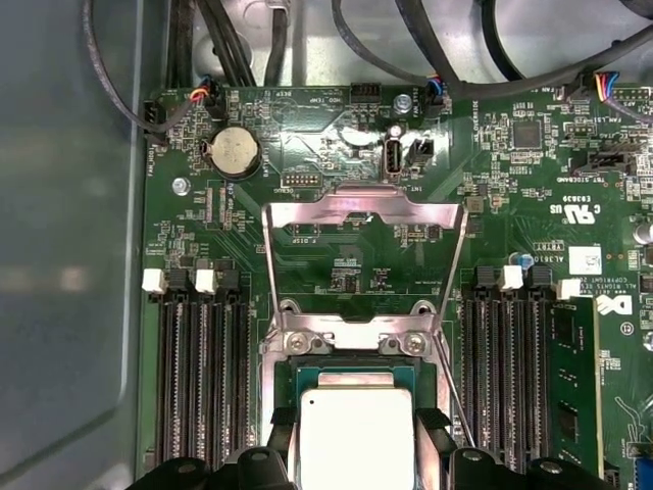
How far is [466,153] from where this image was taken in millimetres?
169

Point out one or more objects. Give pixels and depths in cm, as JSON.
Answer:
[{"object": "cpu", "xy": [354, 440], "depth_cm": 14.0}]

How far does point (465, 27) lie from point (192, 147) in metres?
0.137

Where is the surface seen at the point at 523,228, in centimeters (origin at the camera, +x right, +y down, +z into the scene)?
(8.2, -0.9, 16.6)

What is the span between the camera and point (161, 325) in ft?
0.542

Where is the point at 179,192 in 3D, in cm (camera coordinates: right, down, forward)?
(-6.3, -2.5, 17.2)

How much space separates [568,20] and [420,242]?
129mm

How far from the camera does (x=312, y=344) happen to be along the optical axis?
161 mm

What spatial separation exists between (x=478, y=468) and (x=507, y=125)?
5.28 inches

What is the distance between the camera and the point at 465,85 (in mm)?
157

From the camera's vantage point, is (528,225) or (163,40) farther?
(163,40)

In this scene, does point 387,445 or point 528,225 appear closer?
point 387,445

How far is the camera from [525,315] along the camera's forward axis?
0.523 ft

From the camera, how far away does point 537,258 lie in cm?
16.5

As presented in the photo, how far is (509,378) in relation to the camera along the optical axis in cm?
15.9

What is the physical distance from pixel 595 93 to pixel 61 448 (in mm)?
236

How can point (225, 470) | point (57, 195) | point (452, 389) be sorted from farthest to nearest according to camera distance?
point (452, 389), point (57, 195), point (225, 470)

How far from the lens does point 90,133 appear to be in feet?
0.460
